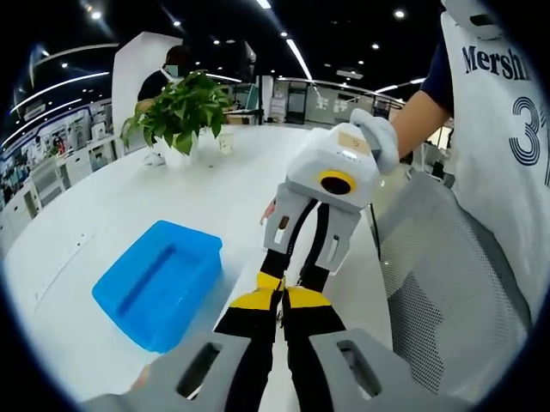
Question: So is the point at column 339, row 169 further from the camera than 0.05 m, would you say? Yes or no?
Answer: yes

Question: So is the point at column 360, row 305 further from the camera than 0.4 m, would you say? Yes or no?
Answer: no

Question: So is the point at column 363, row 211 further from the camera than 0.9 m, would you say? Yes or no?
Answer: no

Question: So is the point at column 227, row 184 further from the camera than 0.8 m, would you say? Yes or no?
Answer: no

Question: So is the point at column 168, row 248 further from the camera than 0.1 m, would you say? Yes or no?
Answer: yes

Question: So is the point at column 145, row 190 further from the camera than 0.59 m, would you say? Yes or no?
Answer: no

